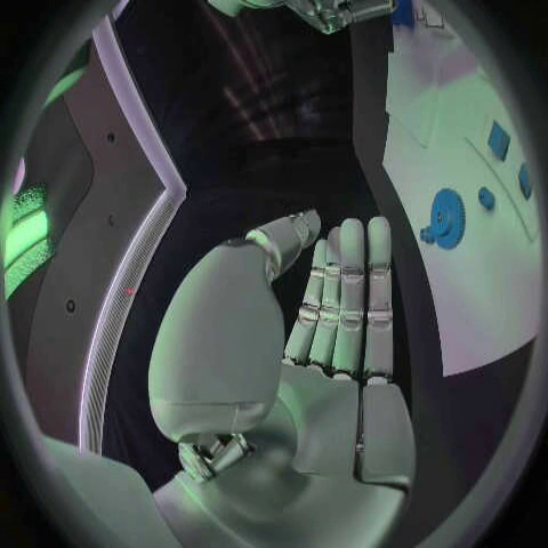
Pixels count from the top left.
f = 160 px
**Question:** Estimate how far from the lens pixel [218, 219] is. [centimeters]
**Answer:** 94.4 cm, roughly.

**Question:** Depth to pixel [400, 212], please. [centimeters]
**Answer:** Roughly 26.0 cm from the viewpoint.

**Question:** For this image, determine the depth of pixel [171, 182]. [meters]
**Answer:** It's about 1.273 m away.

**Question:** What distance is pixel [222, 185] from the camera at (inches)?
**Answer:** I'd estimate 43.8 in.

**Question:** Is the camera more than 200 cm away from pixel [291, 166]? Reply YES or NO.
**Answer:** NO

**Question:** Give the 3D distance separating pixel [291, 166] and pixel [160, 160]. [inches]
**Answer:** Just about 55.3 in.

